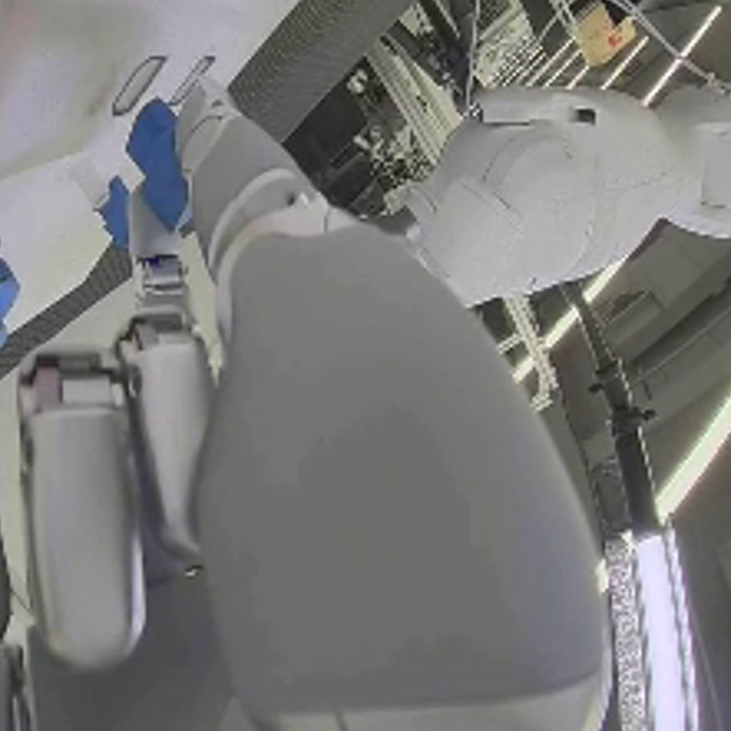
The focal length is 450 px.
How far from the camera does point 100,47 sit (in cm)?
9.4

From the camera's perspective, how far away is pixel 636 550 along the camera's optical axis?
23.97 inches

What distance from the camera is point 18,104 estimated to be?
3.20 inches

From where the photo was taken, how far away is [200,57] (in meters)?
0.153

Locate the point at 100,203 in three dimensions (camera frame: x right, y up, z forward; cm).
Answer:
(-13.0, 6.4, 19.1)

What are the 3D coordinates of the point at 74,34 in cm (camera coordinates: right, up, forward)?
(-6.8, 6.5, 8.1)

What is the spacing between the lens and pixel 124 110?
0.134 m

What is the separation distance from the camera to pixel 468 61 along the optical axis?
26.73 inches

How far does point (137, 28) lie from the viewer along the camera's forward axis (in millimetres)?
102

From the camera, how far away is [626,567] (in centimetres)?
60.7

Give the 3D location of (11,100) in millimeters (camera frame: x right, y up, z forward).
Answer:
(-85, 52, 78)

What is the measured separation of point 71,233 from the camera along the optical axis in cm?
19.2
